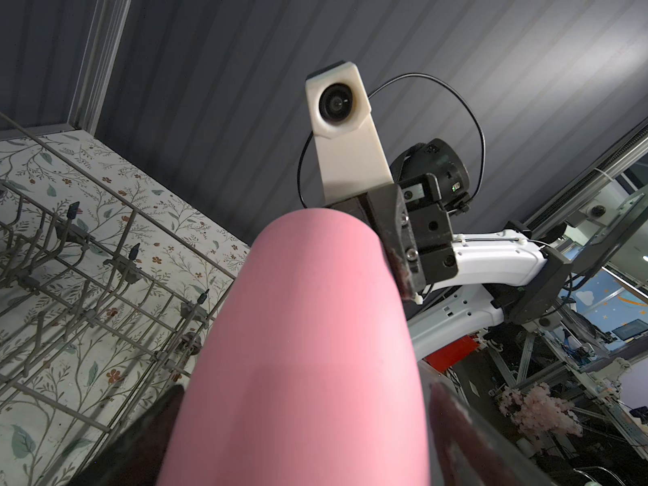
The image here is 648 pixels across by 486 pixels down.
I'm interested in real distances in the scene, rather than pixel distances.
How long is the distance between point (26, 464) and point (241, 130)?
0.59 meters

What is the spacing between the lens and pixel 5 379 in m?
0.24

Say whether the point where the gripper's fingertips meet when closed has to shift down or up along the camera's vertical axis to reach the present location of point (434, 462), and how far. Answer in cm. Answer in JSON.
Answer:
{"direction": "down", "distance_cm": 5.2}

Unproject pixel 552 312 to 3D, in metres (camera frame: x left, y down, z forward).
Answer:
(-0.382, 0.109, 0.484)

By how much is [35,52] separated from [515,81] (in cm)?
91.0

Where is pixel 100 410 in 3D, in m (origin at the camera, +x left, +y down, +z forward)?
(0.260, 0.181, 0.299)

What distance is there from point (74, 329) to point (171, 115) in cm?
48.7

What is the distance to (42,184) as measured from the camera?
43.7cm

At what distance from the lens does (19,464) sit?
0.772ft

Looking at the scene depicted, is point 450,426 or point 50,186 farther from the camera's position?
point 50,186

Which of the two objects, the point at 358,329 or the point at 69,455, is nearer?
the point at 358,329

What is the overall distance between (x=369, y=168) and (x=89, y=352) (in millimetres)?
400

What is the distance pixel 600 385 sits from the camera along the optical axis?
236.5 cm

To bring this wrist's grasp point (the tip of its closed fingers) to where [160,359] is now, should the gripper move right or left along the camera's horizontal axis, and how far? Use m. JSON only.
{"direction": "left", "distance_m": 0.211}

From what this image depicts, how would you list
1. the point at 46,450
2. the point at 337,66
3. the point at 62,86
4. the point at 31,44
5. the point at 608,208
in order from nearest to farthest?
the point at 337,66 < the point at 46,450 < the point at 31,44 < the point at 62,86 < the point at 608,208

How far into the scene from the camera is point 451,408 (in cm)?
8.3

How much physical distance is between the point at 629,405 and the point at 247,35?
353.6 centimetres

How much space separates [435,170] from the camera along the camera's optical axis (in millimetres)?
249

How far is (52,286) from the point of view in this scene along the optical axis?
348mm

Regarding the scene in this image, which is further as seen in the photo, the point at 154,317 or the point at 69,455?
the point at 154,317

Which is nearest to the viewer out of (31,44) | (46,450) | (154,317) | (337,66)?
(337,66)

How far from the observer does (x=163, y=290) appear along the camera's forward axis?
0.46 metres

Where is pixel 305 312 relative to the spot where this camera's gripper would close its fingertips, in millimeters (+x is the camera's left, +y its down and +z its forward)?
(-1, -33, -21)

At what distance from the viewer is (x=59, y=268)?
1.211ft

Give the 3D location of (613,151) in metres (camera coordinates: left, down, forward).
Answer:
(-0.621, -0.185, 0.627)

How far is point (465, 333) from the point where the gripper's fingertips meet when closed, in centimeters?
42.2

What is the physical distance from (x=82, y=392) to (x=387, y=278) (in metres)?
0.39
